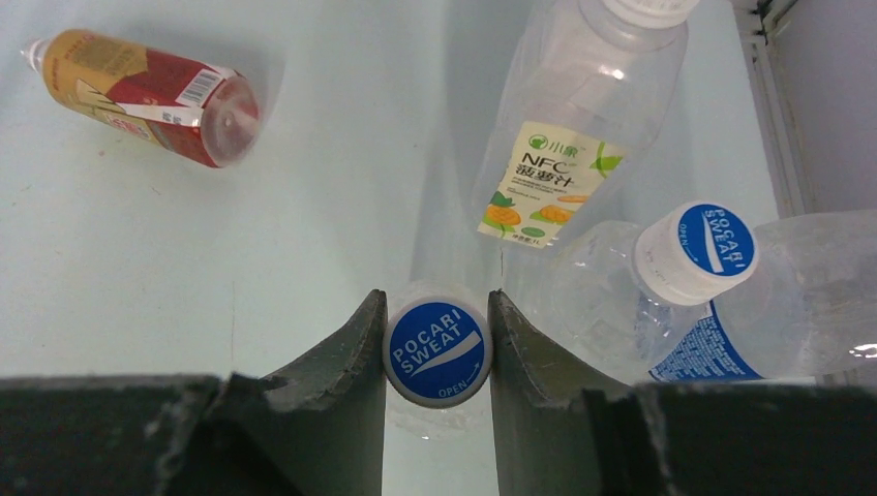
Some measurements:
Input: Does the blue round plastic screw cap @ 435,353 have a width larger than 3.6 cm? True or false?
Output: False
Input: depth check: moving the blue-labelled bottle to the blue round plastic screw cap @ 435,353, does it go closer to the camera or farther from it?
Output: Closer
Input: Is the blue-labelled bottle positioned on the right or on the left of the blue round plastic screw cap @ 435,353, as seen in the image?
Output: Right
